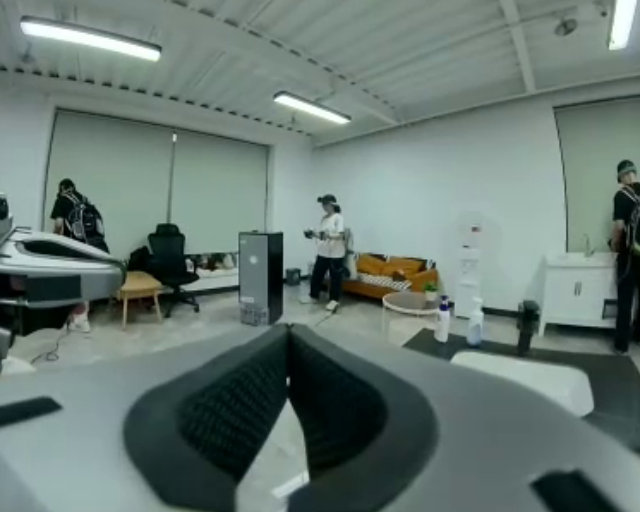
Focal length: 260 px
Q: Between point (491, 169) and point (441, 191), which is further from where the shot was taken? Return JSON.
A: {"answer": "point (441, 191)"}
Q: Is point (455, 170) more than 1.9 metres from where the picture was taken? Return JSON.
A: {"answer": true}
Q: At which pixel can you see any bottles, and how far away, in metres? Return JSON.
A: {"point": [441, 318], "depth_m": 1.0}
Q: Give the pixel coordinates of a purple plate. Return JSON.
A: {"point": null}
